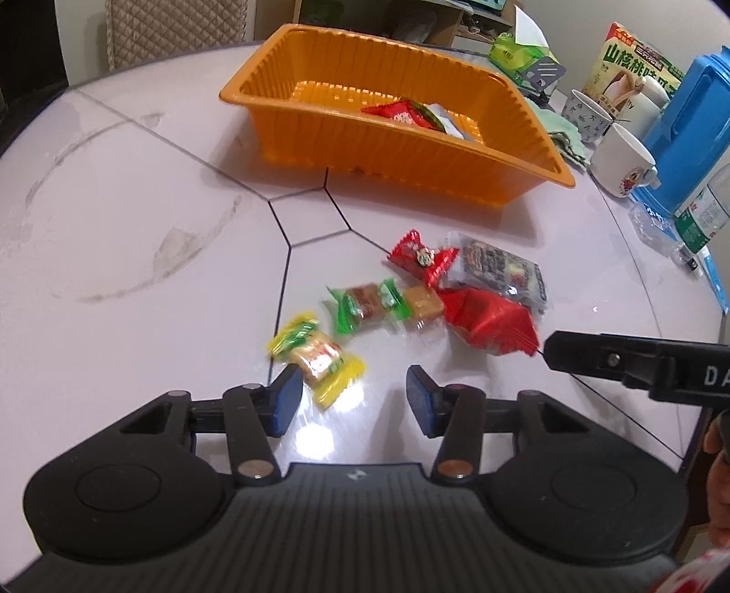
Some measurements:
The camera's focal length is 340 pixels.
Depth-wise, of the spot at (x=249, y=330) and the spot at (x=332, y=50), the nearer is the spot at (x=249, y=330).
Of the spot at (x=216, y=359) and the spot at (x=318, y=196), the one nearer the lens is the spot at (x=216, y=359).
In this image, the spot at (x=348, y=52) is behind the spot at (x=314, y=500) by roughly 10.3 in.
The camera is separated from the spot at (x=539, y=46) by 18.2 in.
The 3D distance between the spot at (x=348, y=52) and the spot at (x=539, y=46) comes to 17.4 in.
